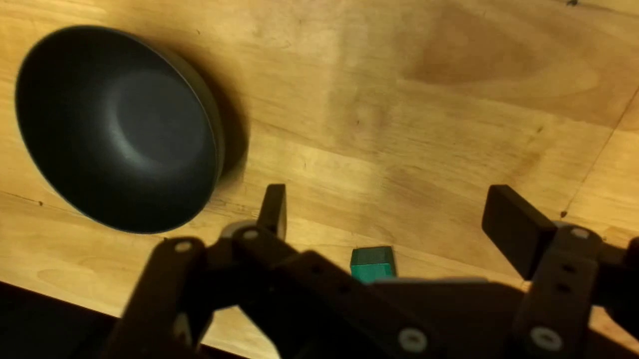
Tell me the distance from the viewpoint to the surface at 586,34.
~0.270 m
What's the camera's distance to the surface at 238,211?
~0.388 m
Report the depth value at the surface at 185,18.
~0.322 m
